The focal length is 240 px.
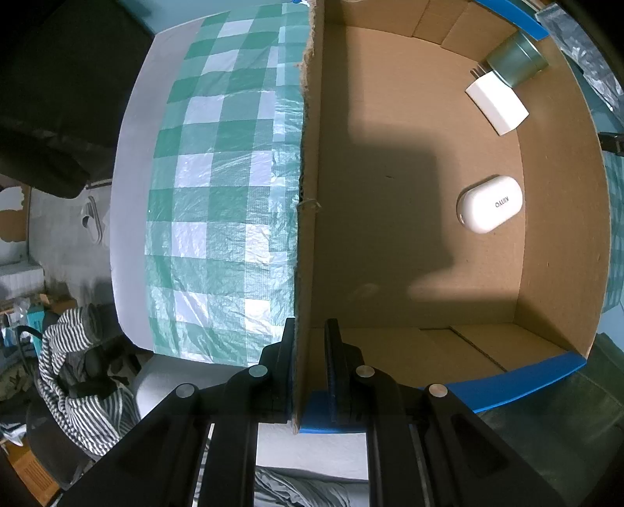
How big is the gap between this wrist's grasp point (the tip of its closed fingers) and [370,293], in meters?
0.068

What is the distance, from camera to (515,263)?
17.2cm

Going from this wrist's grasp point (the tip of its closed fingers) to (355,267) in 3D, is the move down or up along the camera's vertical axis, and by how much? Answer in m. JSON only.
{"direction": "up", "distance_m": 0.031}

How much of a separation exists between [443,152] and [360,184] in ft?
0.272

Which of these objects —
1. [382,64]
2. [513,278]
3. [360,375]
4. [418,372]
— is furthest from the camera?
[513,278]

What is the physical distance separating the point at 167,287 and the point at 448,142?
0.276 metres

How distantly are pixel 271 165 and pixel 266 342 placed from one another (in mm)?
141

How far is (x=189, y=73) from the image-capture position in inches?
6.22

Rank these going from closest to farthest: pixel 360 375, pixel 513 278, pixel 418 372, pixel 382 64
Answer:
pixel 360 375
pixel 418 372
pixel 382 64
pixel 513 278

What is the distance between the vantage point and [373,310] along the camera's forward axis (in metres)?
0.180

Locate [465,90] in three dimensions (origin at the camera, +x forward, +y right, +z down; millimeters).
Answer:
(152, 154, -170)

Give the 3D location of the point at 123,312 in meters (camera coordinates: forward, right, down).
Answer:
(0.188, -0.193, 0.052)

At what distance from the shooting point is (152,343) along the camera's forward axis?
0.191m

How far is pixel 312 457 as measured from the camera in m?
0.317

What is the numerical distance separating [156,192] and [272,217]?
0.111 m

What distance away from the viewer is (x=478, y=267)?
174 millimetres

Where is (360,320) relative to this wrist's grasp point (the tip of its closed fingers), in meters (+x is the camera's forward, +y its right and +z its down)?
(0.050, 0.040, 0.011)

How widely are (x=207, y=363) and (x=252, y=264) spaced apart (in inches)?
4.19

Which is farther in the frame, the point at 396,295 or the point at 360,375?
the point at 396,295

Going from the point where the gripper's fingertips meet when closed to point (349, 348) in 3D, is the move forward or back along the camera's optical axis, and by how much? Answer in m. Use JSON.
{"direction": "back", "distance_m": 0.035}

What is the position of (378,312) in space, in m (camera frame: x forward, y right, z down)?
(0.180, 0.054, 0.039)

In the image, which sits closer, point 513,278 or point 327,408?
point 327,408

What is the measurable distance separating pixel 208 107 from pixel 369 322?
0.229 meters

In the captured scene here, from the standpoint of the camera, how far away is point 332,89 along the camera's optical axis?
15.9 cm

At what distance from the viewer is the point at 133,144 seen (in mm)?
167

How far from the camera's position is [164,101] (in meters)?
0.162
